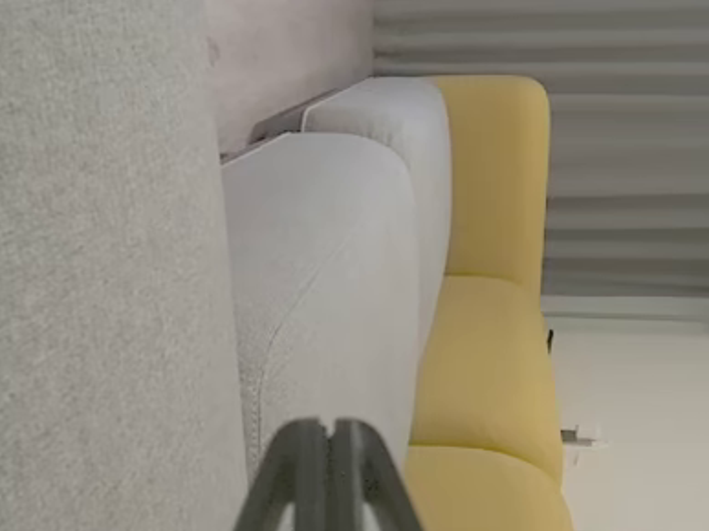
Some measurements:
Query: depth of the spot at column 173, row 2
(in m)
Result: 0.32 m
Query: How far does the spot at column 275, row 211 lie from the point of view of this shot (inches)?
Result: 38 in
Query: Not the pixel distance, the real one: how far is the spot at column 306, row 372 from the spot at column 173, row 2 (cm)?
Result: 42 cm
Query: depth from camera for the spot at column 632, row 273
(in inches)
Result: 149 in
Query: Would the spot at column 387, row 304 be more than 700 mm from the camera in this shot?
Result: yes
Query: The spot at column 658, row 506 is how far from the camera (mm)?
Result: 2101 mm
